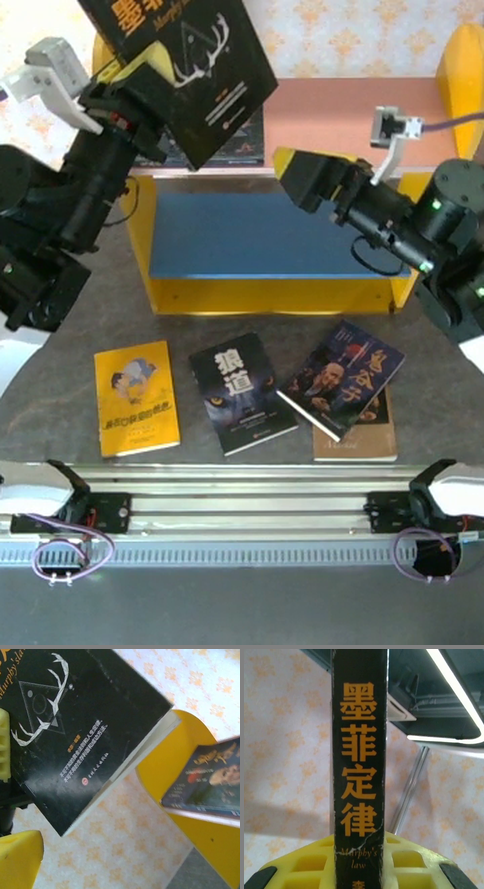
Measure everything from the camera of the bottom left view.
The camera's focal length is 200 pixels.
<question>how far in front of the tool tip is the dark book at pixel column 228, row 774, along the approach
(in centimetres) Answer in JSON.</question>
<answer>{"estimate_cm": 17.6}</answer>
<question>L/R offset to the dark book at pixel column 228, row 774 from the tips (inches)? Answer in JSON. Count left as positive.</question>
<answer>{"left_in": -4.7}</answer>
